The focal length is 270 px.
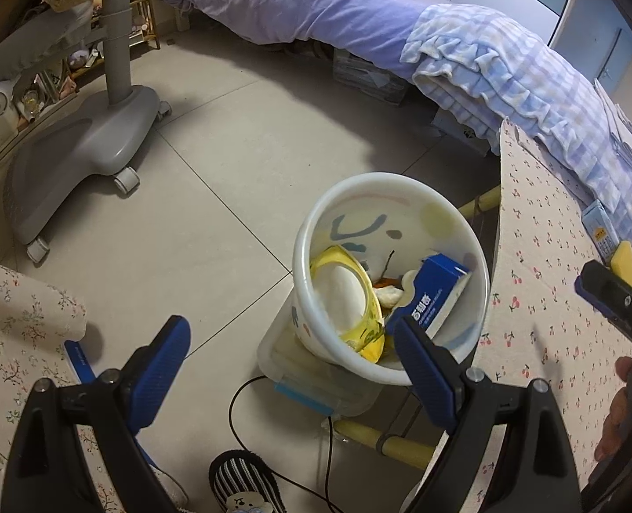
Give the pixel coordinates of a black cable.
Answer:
(230, 413)

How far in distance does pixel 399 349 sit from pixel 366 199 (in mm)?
183

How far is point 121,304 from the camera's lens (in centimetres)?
43.1

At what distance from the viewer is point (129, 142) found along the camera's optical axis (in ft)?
1.62

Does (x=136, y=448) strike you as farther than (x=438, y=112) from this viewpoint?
No

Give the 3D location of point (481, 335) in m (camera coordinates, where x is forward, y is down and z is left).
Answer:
(0.191, 0.067, -0.141)

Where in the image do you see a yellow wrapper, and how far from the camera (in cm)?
(346, 295), 26.6 cm

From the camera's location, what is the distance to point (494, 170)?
778 mm

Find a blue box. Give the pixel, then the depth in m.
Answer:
(434, 295), 0.253 m

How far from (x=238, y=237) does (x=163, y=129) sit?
447mm

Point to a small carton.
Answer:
[601,229]

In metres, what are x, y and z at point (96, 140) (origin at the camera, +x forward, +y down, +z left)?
(0.452, -0.283, 0.532)

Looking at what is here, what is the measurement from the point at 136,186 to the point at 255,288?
0.40 meters

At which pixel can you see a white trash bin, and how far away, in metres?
(303, 251), 0.195 metres

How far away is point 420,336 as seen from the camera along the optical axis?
9.5cm

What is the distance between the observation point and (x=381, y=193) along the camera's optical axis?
259 mm

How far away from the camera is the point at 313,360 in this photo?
1.123 ft

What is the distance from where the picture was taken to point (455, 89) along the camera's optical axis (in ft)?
1.36

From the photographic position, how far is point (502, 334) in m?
0.19

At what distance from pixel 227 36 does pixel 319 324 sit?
1437 millimetres

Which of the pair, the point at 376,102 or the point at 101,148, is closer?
the point at 101,148

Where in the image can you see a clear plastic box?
(303,379)

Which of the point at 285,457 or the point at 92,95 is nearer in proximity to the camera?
the point at 285,457
